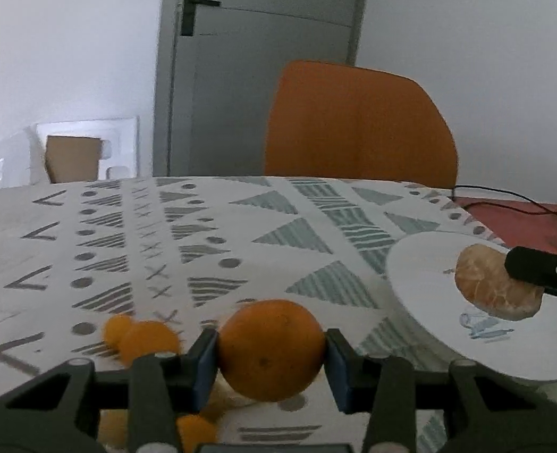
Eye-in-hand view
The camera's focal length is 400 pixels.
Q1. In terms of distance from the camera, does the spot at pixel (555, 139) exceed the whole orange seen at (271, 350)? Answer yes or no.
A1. Yes.

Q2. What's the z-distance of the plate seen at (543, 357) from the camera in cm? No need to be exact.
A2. 27

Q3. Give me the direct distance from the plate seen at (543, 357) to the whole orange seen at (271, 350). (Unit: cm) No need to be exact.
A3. 28

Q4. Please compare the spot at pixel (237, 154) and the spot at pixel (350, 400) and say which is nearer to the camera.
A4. spot at pixel (350, 400)

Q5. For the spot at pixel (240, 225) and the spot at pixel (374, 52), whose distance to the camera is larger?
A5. spot at pixel (374, 52)

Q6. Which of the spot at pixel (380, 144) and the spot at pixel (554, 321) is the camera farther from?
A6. spot at pixel (380, 144)

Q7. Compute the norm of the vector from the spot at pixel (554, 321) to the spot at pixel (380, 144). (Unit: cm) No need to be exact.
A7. 63

